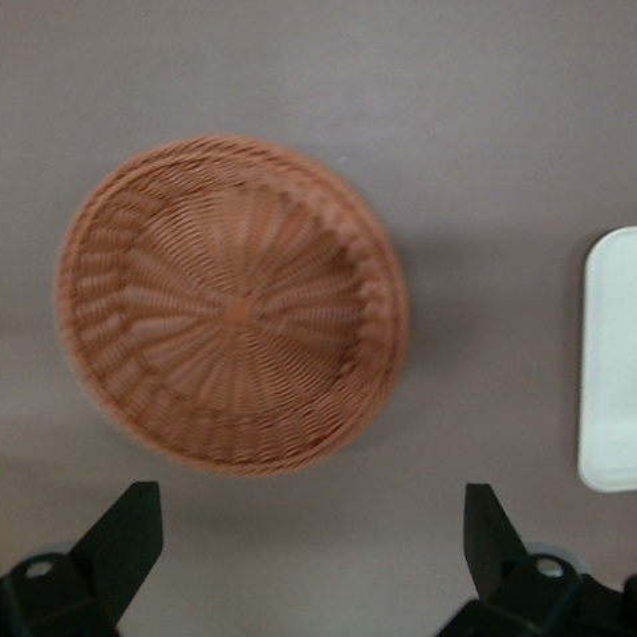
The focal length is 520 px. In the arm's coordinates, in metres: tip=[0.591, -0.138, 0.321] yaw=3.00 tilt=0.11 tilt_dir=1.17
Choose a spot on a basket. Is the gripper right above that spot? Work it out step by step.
Basket: at (228, 304)
Where the gripper would land: (348, 292)
Gap right in the picture ≈ -0.109 m
Gap up in the picture ≈ -0.012 m
Picture right, in the arm's axes = (cos(yaw), sin(yaw)) = (cos(3.00), sin(3.00)) = (-0.990, 0.141)
Picture up, in the arm's axes = (-sin(yaw), cos(yaw)) = (-0.141, -0.990)
Move = gap right × picture right + gap up × picture up = -0.109 × (-0.990, 0.141) + (-0.012) × (-0.141, -0.990) = (0.110, -0.003) m
New position = tip + move = (0.591, -0.138) + (0.110, -0.003) = (0.701, -0.141) m
Length of the move = √(0.110² + (-0.003)²) = 0.110 m
Lined up (within 0.02 m)? 0.110 ≥ 0.02, so no
